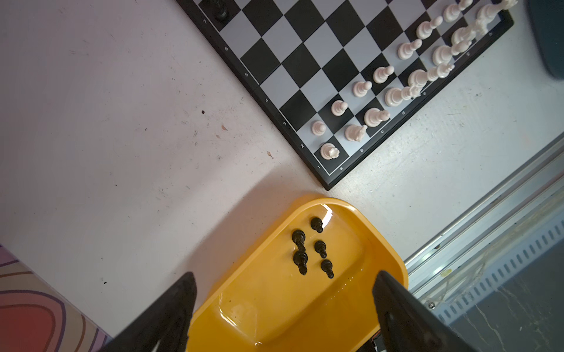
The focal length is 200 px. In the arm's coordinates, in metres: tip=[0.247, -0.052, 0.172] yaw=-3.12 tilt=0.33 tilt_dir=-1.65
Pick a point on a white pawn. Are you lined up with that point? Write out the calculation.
White pawn: pixel (426, 28)
Spot straight below the gripper: (276, 196)
Error right in the image ≈ 0.163 m
Error up in the image ≈ 0.179 m
Image right, in the arm's axes = (cos(yaw), sin(yaw)) = (cos(-3.12), sin(-3.12)) = (-1.000, -0.022)
Image up, in the arm's axes = (-sin(yaw), cos(yaw)) = (0.022, -1.000)
Move = error right * image right + error up * image up = 0.163 * (-1.000, -0.022) + 0.179 * (0.022, -1.000) = (-0.159, -0.183) m
Goal = tip + move = (0.247, -0.052) + (-0.159, -0.183) = (0.088, -0.235) m
Distance to move = sqrt((-0.159)^2 + (-0.183)^2) = 0.242 m
Lined up (within 0.02 m)? 0.242 >= 0.02, so no
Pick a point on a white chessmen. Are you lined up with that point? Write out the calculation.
White chessmen: pixel (406, 49)
Spot straight below the gripper: (276, 196)
Error right in the image ≈ 0.144 m
Error up in the image ≈ 0.160 m
Image right, in the arm's axes = (cos(yaw), sin(yaw)) = (cos(-3.12), sin(-3.12)) = (-1.000, -0.022)
Image up, in the arm's axes = (-sin(yaw), cos(yaw)) = (0.022, -1.000)
Move = error right * image right + error up * image up = 0.144 * (-1.000, -0.022) + 0.160 * (0.022, -1.000) = (-0.140, -0.163) m
Goal = tip + move = (0.247, -0.052) + (-0.140, -0.163) = (0.107, -0.215) m
Distance to move = sqrt((-0.140)^2 + (-0.163)^2) = 0.215 m
Lined up (within 0.02 m)? 0.215 >= 0.02, so no
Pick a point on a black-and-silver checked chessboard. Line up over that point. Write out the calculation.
Black-and-silver checked chessboard: pixel (298, 49)
Spot straight below the gripper: (276, 196)
Error right in the image ≈ 0.024 m
Error up in the image ≈ 0.160 m
Image right, in the arm's axes = (cos(yaw), sin(yaw)) = (cos(-3.12), sin(-3.12)) = (-1.000, -0.022)
Image up, in the arm's axes = (-sin(yaw), cos(yaw)) = (0.022, -1.000)
Move = error right * image right + error up * image up = 0.024 * (-1.000, -0.022) + 0.160 * (0.022, -1.000) = (-0.020, -0.161) m
Goal = tip + move = (0.247, -0.052) + (-0.020, -0.161) = (0.227, -0.213) m
Distance to move = sqrt((-0.020)^2 + (-0.161)^2) = 0.162 m
Lined up to begin with (within 0.02 m)? 0.162 >= 0.02, so no
